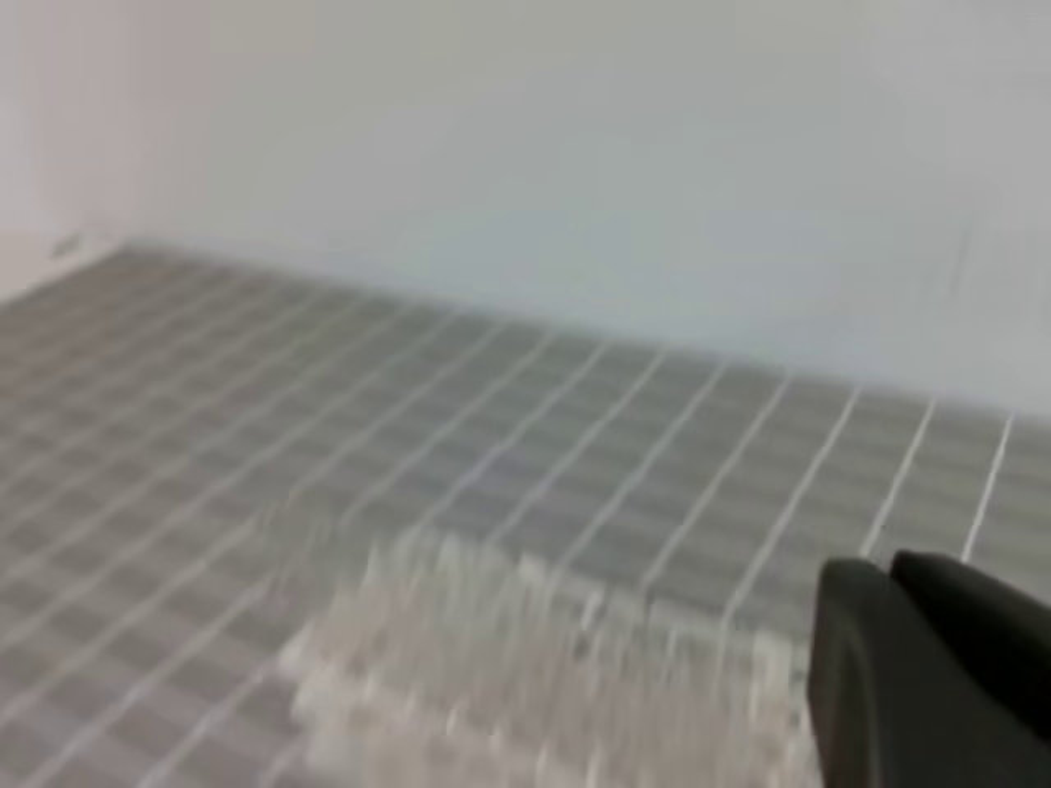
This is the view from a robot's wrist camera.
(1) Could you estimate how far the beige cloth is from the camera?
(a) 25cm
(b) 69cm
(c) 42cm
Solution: (c)
